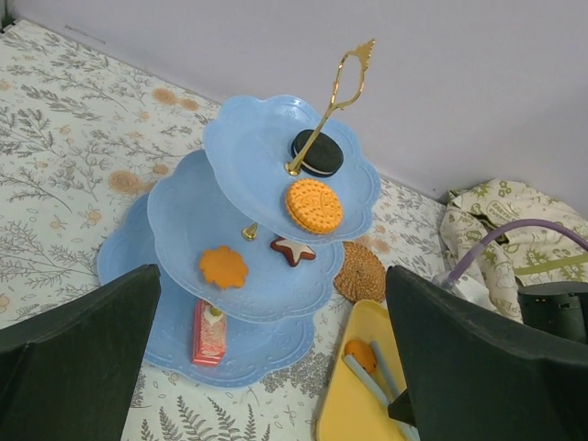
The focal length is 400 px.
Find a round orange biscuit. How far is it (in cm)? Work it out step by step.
Position in the image: (313, 206)
Edge pixels: (290, 186), (337, 226)
Span in pixels = sqrt((337 - 290)^2 + (226 - 186)^2) = 62 px
Actual span: about 4.7 cm
Distance from the camera = focal length * actual span / span in pixels = 400 * 4.7 / 62 = 30.3 cm
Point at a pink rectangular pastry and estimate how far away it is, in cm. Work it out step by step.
Position in the image: (208, 354)
Edge pixels: (194, 332), (225, 333)
Span in pixels = sqrt((225 - 194)^2 + (333 - 332)^2) = 31 px
Actual span: about 3.1 cm
Distance from the camera = focal length * actual span / span in pixels = 400 * 3.1 / 31 = 40.0 cm
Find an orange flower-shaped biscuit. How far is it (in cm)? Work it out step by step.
Position in the image: (221, 265)
Edge pixels: (201, 257), (246, 277)
Span in pixels = sqrt((246 - 201)^2 + (277 - 257)^2) = 49 px
Actual span: about 4.3 cm
Distance from the camera = focal length * actual span / span in pixels = 400 * 4.3 / 49 = 35.1 cm
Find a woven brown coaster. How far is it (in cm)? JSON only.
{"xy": [359, 280], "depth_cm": 56.9}
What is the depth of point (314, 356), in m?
0.47
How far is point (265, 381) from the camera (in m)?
0.42
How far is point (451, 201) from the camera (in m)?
0.78
